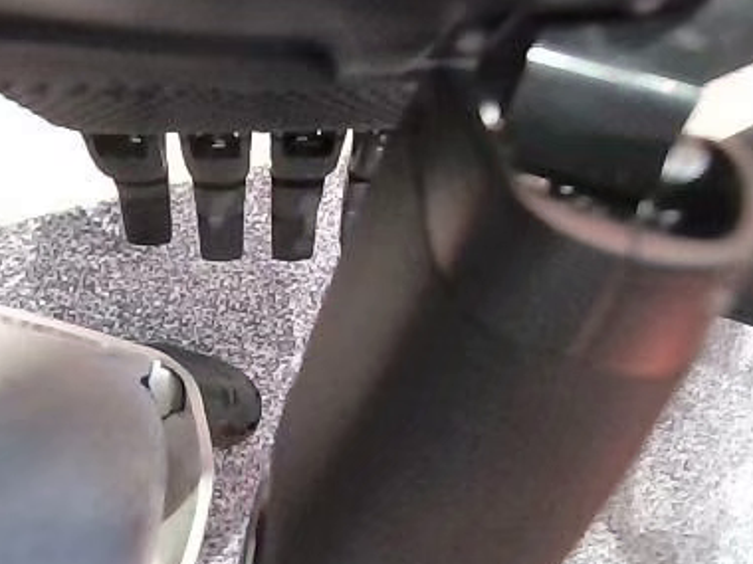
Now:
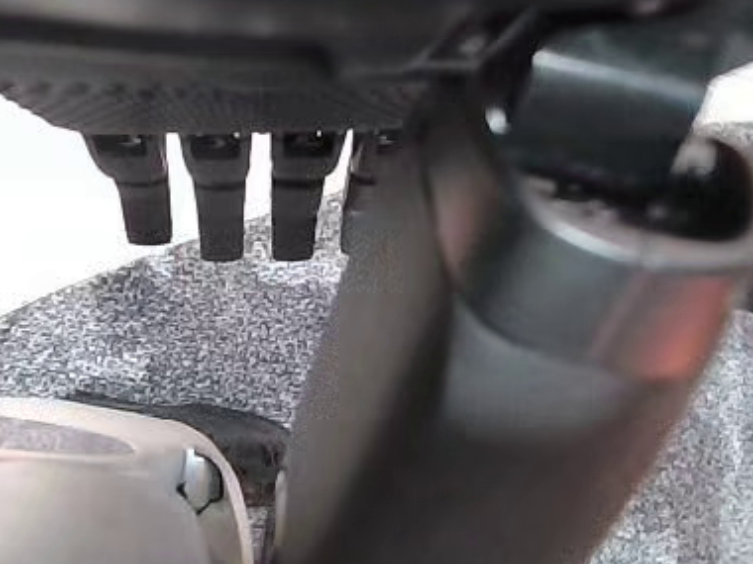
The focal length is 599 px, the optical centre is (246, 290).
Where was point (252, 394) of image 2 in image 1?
[218, 340]
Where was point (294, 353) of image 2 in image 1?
[262, 305]
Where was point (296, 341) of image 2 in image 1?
[265, 293]
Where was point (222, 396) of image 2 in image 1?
[189, 339]
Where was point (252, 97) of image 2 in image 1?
on the gripper
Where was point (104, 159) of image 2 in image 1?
on the gripper
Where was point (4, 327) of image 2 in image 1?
out of view
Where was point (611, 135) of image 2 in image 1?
on the gripper
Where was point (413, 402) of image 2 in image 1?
on the gripper
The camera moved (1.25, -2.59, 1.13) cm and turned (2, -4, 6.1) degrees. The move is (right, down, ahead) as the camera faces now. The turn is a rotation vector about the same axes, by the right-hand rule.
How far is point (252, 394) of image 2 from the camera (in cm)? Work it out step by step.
Same point in image 1: (218, 340)
Lens distortion: small
With the camera's turn undone = (218, 340) rotated by (-2, 4, -6.1) degrees = (266, 362)
Disparity in y = 362 - 394 = -32 px
Pixels from centre = 362 - 290 = 72 px
Depth = (focal length · move down - pixels from centre · move ahead) / disparity = (599 · (-2.59) - 72 · 1.13) / (-32) = (-1551.41 - 81.36) / (-32) = -1632.77 / (-32) = 51.0 cm
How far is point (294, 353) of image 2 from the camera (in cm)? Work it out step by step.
Same point in image 1: (262, 305)
Lens distortion: small
With the camera's turn undone = (262, 305) rotated by (-2, 4, -6.1) degrees = (307, 322)
Disparity in y = 322 - 353 = -31 px
Pixels from centre = 322 - 290 = 32 px
Depth = (focal length · move down - pixels from centre · move ahead) / disparity = (599 · (-2.59) - 32 · 1.13) / (-31) = (-1551.41 - 36.16) / (-31) = -1587.57 / (-31) = 51.2 cm
